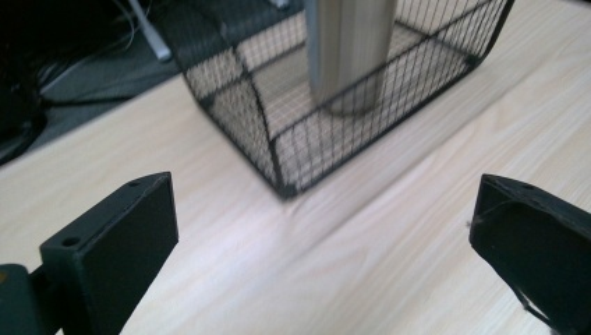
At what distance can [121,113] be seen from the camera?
41.4cm

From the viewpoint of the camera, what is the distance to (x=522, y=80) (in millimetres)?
366

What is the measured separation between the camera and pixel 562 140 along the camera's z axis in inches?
12.24

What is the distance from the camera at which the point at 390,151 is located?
32.6 cm

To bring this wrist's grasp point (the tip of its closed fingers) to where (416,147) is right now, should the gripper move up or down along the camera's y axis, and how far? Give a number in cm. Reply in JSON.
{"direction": "up", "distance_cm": 3.0}

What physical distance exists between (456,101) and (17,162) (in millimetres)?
548

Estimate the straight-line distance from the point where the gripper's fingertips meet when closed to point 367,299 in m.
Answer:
0.17

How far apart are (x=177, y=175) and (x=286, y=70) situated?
0.675 ft

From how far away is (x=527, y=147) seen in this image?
31.0 cm

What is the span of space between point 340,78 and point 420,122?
0.351 ft

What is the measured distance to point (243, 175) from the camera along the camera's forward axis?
331 mm

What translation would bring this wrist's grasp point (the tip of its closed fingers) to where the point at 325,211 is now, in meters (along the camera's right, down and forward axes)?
(0.019, 0.035, 0.179)

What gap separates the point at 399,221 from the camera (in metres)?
0.28

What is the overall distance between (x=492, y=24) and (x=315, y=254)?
1.191 ft

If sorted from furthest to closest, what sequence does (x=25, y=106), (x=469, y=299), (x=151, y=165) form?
(x=25, y=106) > (x=151, y=165) > (x=469, y=299)

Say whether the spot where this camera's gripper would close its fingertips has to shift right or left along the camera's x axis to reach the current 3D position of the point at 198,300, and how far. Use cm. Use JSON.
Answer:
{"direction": "left", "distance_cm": 9.3}

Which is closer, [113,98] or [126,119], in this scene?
[126,119]

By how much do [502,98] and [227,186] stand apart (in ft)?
1.09

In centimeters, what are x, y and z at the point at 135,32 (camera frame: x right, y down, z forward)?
(-94.7, -79.9, 178.0)

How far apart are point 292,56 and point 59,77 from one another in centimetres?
173.2

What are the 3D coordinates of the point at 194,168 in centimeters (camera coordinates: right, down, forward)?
(-11.5, 0.0, 34.4)

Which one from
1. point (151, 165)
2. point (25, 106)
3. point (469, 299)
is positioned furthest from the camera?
point (25, 106)

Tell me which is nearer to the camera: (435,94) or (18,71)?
(435,94)

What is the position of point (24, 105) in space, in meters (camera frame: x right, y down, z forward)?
(-1.180, -0.271, 1.306)

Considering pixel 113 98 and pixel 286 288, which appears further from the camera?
pixel 113 98

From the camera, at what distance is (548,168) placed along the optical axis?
0.962ft

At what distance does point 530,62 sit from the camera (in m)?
0.38
